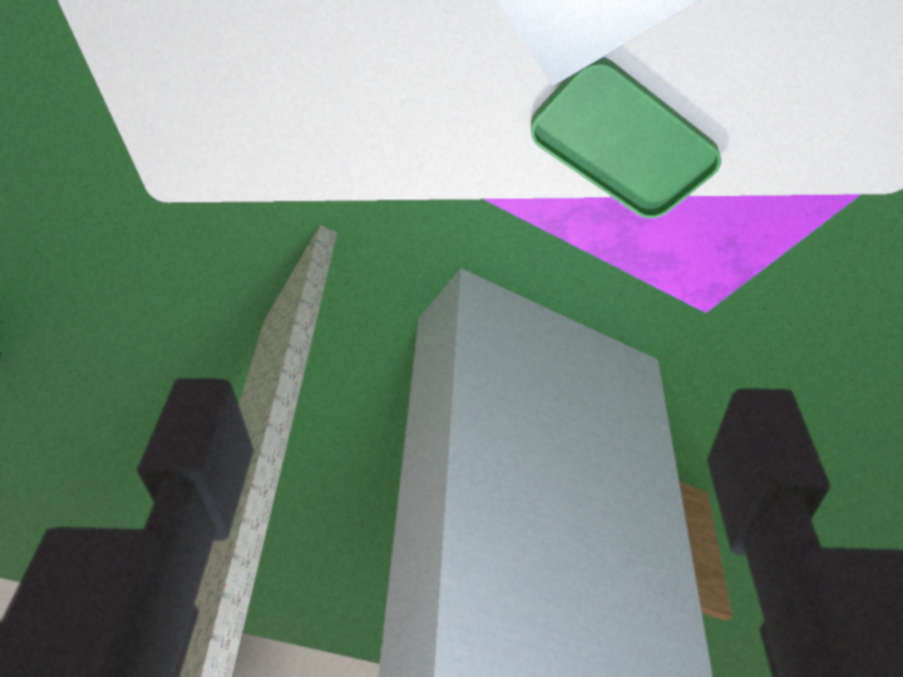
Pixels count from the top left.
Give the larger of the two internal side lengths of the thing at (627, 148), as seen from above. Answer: 142mm
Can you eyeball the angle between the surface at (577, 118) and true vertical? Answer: 90°
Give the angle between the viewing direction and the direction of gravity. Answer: 49°
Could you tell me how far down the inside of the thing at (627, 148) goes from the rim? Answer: 9mm
